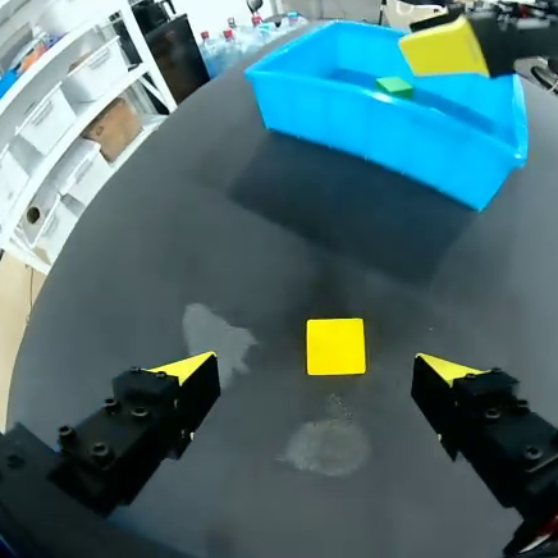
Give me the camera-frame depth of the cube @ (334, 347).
13.5 cm
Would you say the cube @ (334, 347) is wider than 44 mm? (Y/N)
N
